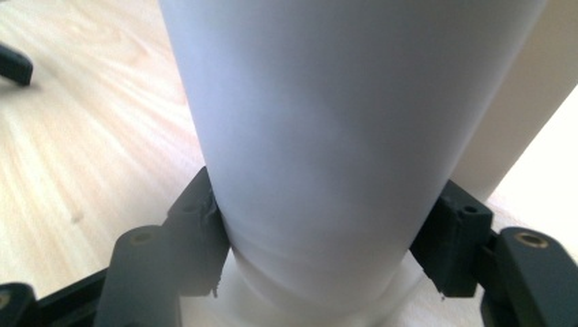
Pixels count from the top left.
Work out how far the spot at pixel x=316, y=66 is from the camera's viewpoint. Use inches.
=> about 1.5 inches
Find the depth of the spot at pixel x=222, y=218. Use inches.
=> about 3.1 inches
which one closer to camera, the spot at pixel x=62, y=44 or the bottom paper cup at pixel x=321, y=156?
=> the bottom paper cup at pixel x=321, y=156
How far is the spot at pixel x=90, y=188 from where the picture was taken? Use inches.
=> about 6.2 inches
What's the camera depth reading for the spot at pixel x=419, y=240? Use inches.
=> about 3.3 inches
